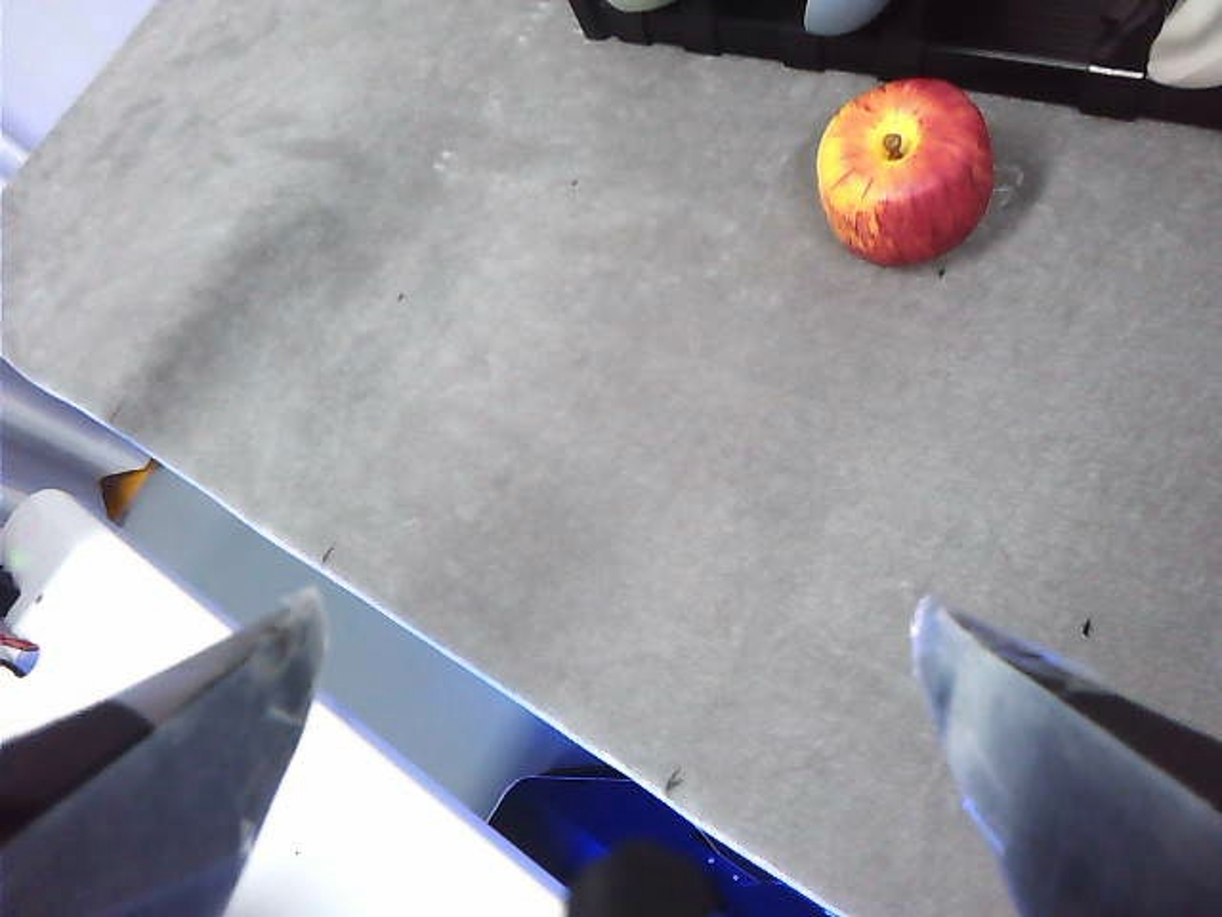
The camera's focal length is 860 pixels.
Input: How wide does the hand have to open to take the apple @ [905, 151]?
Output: Around 7 cm, I'd say.
